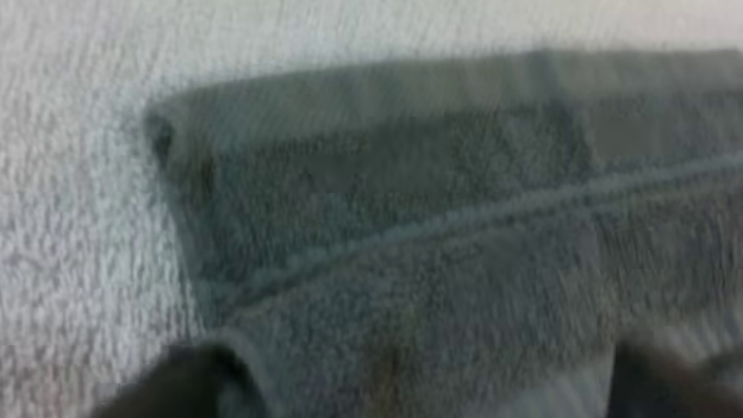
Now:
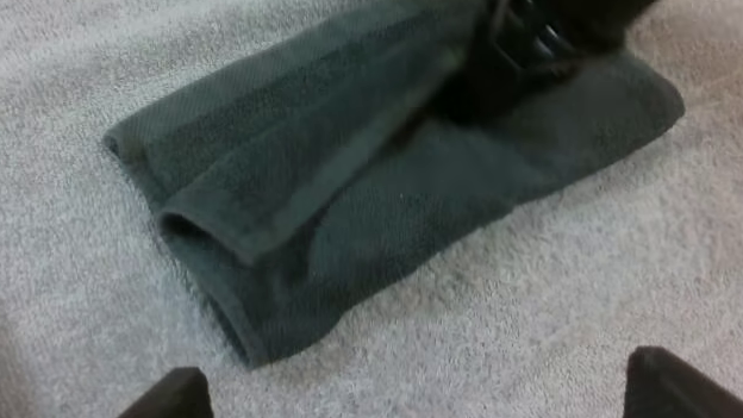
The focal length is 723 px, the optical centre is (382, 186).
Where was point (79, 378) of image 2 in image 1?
out of view
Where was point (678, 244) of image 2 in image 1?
out of view
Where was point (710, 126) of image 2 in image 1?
out of view
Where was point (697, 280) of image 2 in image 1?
out of view
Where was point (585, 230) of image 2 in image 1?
out of view
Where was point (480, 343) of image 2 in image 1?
out of view
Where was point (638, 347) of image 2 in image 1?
out of view
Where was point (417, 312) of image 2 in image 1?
out of view
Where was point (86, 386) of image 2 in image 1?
out of view
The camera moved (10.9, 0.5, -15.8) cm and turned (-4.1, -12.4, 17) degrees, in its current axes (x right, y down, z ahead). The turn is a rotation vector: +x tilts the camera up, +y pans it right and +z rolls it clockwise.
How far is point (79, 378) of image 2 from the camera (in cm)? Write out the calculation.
Match in image 1: out of view, so can't triangulate
Depth ≈ 27.6 cm
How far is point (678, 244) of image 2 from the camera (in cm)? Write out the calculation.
Match in image 1: out of view, so can't triangulate
Depth ≈ 37.9 cm
